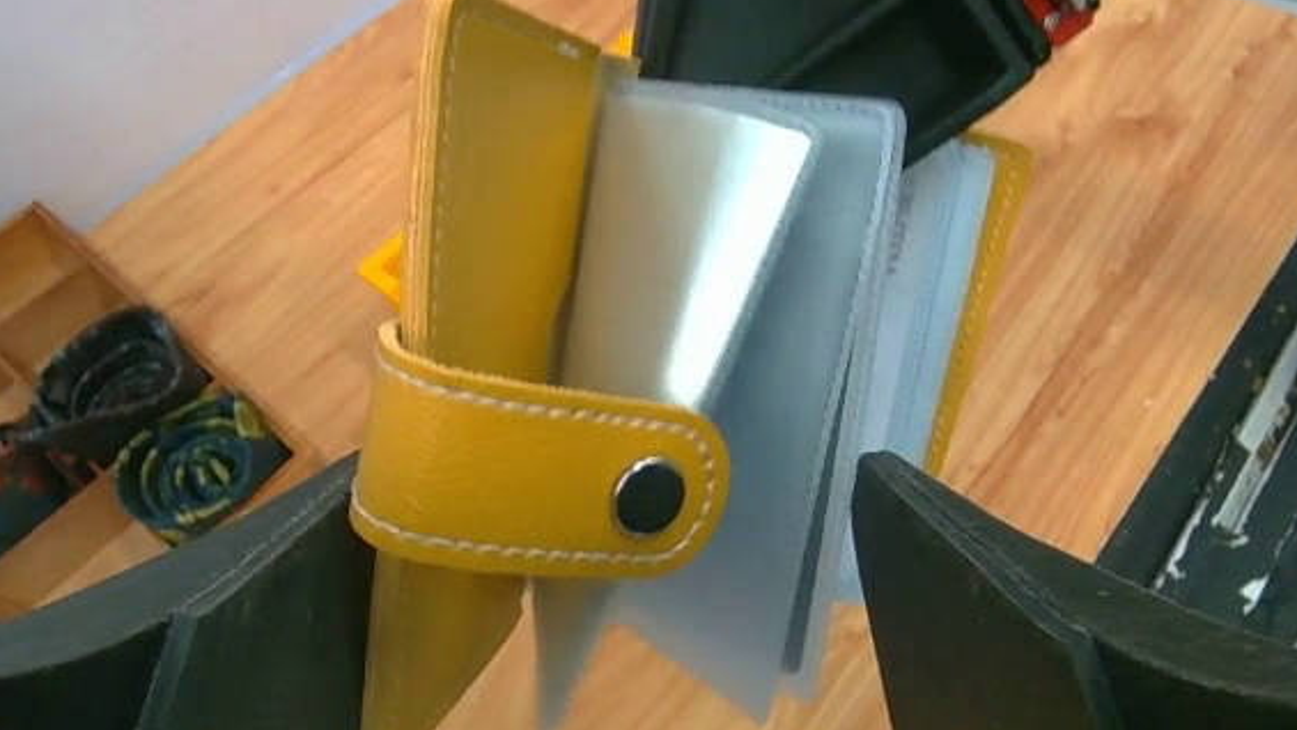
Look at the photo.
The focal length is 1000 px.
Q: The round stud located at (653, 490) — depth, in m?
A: 0.110
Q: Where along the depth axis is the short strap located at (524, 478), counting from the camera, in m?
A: 0.106
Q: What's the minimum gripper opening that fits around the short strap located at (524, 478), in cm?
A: 2.2
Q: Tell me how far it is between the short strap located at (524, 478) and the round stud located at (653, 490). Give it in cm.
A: 1.5
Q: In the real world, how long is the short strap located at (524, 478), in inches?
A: 1.6
